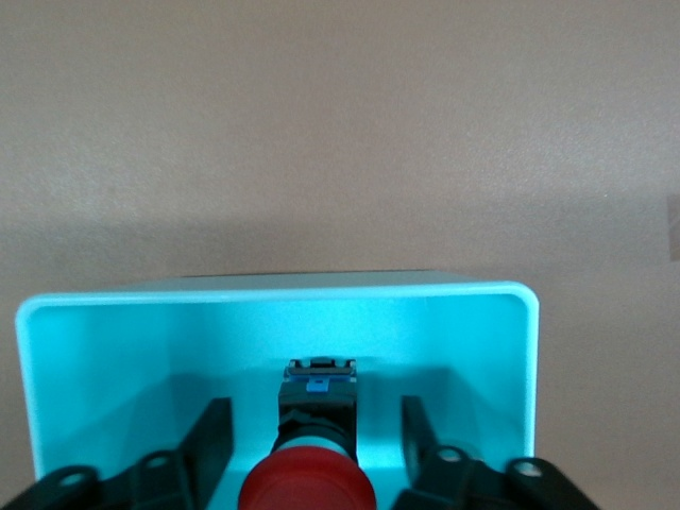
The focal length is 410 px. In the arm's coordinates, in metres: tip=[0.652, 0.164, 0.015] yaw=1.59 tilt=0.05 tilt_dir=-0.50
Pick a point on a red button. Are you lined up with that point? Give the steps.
Red button: pixel (309, 483)
Spot straight below the gripper: (321, 390)
Error right in the image ≈ 0.003 m
Error up in the image ≈ 0.011 m, after correcting for the viewing angle (in raw pixels, the point is below the landing spot)
Image right, in the arm's axes = (cos(yaw), sin(yaw)) = (cos(1.59), sin(1.59)) = (-0.019, 1.000)
Image up, in the arm's axes = (-sin(yaw), cos(yaw)) = (-1.000, -0.019)
Move = error right × image right + error up × image up = 0.003 × (-0.019, 1.000) + 0.011 × (-1.000, -0.019) = (-0.011, 0.003) m
Target = tip + move = (0.652, 0.164) + (-0.011, 0.003) = (0.641, 0.167) m
Length of the move = √((-0.011)² + 0.003²) = 0.011 m
Lined up (within 0.02 m)? 0.011 < 0.02, so yes
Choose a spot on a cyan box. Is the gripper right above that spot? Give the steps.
Cyan box: pixel (128, 351)
Spot straight below the gripper: (321, 390)
Error right in the image ≈ -0.070 m
Error up in the image ≈ 0.029 m
Image right, in the arm's axes = (cos(yaw), sin(yaw)) = (cos(1.59), sin(1.59)) = (-0.019, 1.000)
Image up, in the arm's axes = (-sin(yaw), cos(yaw)) = (-1.000, -0.019)
Move = error right × image right + error up × image up = -0.070 × (-0.019, 1.000) + 0.029 × (-1.000, -0.019) = (-0.028, -0.071) m
Target = tip + move = (0.652, 0.164) + (-0.028, -0.071) = (0.624, 0.093) m
Length of the move = √((-0.028)² + (-0.071)²) = 0.076 m
Lined up (within 0.02 m)? 0.076 ≥ 0.02, so no
